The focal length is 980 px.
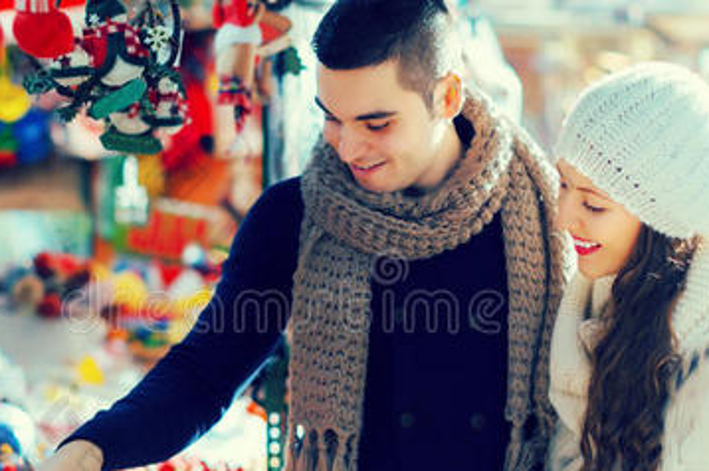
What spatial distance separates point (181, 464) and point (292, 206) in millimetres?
1361

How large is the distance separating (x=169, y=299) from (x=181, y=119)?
3457 mm

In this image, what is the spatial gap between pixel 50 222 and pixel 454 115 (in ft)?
17.1

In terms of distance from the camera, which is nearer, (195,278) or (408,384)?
(408,384)

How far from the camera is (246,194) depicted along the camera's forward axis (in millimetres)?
5182

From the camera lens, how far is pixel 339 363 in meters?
1.54

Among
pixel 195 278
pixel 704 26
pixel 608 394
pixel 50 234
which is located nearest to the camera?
pixel 608 394

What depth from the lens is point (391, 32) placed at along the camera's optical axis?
4.95 ft

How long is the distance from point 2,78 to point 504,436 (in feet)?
12.6

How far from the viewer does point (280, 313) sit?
1.66 m

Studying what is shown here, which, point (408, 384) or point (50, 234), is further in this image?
point (50, 234)

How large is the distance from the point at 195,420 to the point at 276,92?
1151 millimetres

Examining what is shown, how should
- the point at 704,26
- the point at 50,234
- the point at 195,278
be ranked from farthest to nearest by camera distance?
1. the point at 704,26
2. the point at 50,234
3. the point at 195,278

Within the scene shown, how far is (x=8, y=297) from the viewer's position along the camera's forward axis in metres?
5.18

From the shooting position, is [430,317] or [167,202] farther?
[167,202]

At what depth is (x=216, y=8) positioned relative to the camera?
96.9 inches

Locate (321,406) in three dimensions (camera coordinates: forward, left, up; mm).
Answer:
(1543, 52, -272)

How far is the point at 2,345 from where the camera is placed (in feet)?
15.7

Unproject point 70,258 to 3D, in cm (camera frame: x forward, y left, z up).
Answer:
(550, 162, -13)

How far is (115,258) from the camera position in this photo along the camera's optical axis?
594 centimetres

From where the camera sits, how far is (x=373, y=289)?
1.59 m

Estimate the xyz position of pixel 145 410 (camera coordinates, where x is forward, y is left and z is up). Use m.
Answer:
(1.44, 0.31, -0.26)

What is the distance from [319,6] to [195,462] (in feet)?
4.34
